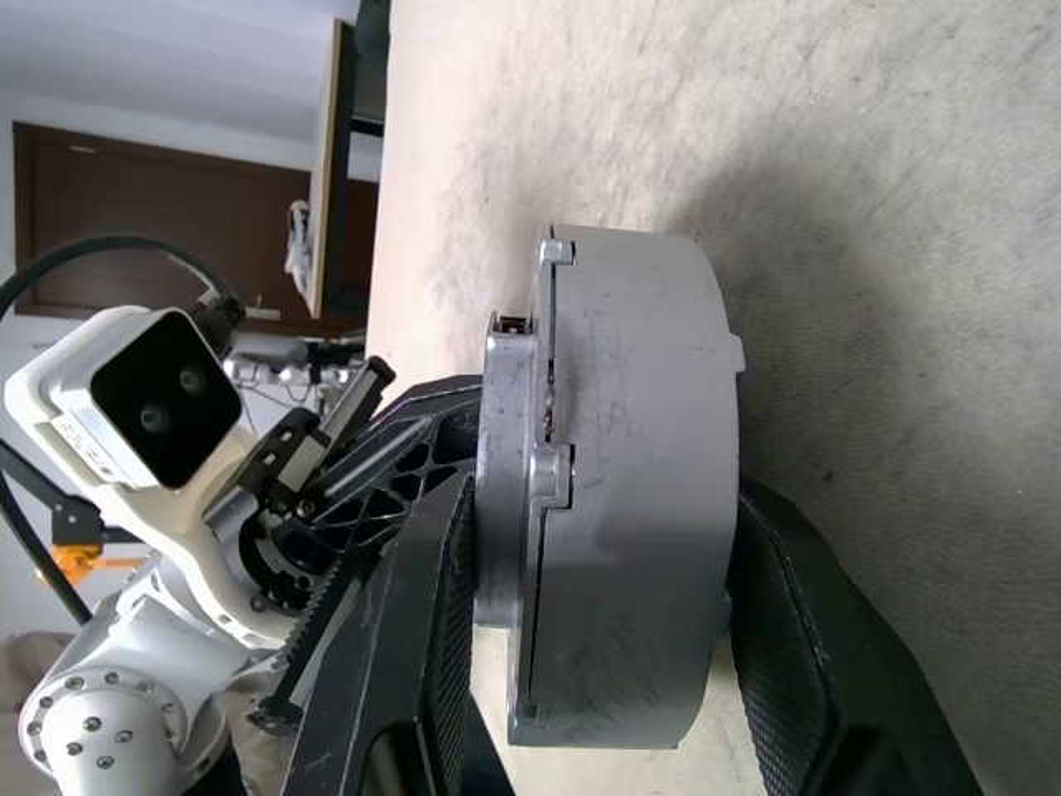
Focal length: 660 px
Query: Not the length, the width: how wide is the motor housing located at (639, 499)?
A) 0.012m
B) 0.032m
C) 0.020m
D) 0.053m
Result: B
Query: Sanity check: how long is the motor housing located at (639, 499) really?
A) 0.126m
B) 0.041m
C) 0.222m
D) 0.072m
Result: D
